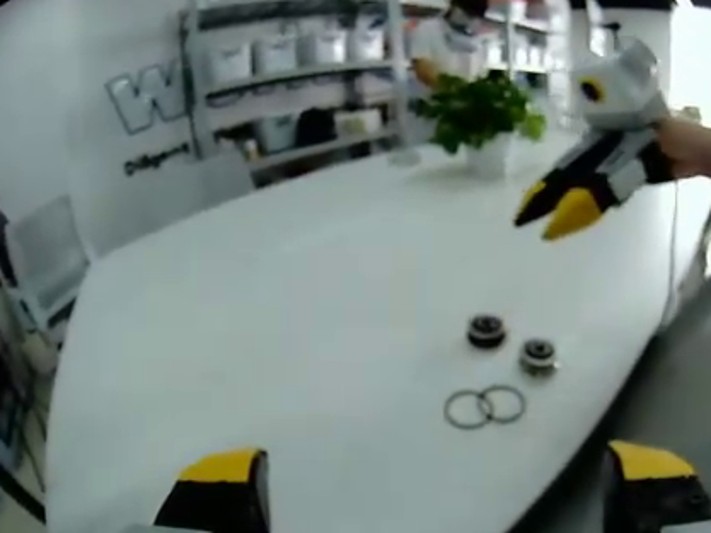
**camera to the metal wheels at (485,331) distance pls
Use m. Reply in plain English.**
Maybe 0.361 m.

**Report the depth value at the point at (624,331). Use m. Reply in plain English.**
0.329 m, roughly.

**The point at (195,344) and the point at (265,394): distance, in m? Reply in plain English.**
~0.168 m

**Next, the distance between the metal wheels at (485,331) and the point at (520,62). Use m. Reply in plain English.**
It comes to 3.955 m.

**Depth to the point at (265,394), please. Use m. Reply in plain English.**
Looks like 0.364 m.

